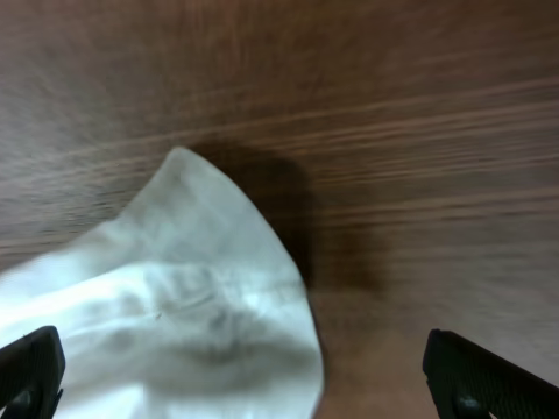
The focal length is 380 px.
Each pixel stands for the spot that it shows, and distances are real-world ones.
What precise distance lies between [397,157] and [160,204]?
0.07 metres

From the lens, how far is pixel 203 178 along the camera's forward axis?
11.0 cm

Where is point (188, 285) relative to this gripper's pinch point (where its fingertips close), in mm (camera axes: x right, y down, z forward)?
(-21, -11, 22)

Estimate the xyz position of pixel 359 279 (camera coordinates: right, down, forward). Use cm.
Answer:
(2.4, 2.1, 11.7)

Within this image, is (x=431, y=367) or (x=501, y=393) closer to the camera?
(x=501, y=393)

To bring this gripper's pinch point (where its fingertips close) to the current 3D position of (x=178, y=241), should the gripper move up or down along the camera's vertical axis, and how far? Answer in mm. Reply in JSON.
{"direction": "up", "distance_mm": 25}

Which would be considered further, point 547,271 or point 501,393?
point 547,271

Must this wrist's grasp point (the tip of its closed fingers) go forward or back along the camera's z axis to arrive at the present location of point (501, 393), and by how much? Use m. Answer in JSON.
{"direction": "back", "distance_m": 0.023}

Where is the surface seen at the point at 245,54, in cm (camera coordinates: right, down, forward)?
(-0.9, -4.2, 10.2)

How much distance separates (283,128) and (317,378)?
8.1 cm

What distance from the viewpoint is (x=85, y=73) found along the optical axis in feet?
0.34

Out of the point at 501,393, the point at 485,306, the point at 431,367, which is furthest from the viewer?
the point at 485,306

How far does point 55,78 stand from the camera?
10.6 centimetres

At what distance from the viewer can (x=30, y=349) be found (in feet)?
0.25

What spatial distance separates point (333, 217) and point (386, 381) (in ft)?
0.19

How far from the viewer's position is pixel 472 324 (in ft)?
0.39

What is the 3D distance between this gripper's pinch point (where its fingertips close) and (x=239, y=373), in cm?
3.6

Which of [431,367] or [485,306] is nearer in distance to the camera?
[431,367]

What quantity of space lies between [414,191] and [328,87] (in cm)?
3.7

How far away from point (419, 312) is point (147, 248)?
86 millimetres

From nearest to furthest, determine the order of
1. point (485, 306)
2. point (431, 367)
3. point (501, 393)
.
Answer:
point (501, 393) < point (431, 367) < point (485, 306)

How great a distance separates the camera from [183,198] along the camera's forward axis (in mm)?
111

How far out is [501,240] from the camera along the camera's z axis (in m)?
0.11

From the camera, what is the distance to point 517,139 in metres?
0.10

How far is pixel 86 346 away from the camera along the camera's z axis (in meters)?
0.12

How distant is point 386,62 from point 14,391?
0.375 feet

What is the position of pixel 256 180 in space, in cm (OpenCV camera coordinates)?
(-0.7, -0.8, 11.1)
